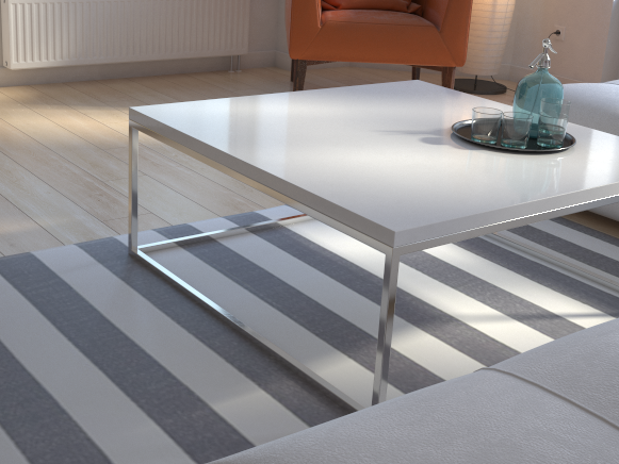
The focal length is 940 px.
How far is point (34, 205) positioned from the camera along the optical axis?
10.2 feet

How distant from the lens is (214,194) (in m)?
3.33

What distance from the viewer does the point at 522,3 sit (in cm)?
555

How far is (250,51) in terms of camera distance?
554 cm

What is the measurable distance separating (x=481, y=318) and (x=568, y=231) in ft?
2.73

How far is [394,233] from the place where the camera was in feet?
5.86

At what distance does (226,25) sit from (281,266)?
9.41 feet

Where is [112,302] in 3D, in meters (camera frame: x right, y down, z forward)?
(-0.50, 0.18, 2.42)

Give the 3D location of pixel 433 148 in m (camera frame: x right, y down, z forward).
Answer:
(0.31, -0.21, 2.37)

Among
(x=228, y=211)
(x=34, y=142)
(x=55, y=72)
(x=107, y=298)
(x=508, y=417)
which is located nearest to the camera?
(x=508, y=417)

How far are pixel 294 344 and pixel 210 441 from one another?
0.46 m

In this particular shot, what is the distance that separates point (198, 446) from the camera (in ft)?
6.06

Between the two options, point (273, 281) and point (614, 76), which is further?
point (614, 76)

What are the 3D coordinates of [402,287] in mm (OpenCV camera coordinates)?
(256, 154, 2622)

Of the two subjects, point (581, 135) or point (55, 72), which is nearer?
point (581, 135)

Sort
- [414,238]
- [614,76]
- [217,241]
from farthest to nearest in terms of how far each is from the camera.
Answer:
1. [614,76]
2. [217,241]
3. [414,238]

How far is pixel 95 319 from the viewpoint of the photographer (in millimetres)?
2323

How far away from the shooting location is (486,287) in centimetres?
266

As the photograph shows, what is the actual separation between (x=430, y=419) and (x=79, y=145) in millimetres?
2883

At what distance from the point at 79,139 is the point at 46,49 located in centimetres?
103

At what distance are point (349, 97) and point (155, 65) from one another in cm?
254

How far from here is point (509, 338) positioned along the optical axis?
2.37 meters

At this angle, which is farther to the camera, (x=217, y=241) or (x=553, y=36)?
(x=553, y=36)
